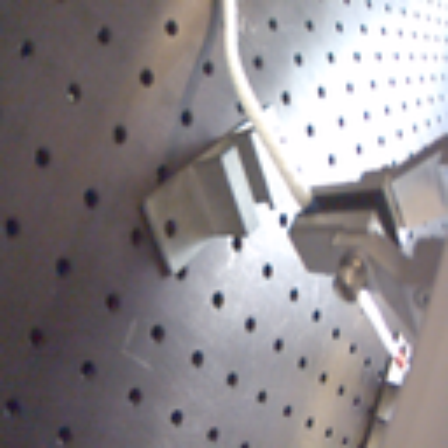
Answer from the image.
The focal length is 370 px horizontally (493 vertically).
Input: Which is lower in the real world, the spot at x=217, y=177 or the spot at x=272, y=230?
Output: the spot at x=272, y=230
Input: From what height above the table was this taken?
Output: approx. 148 mm
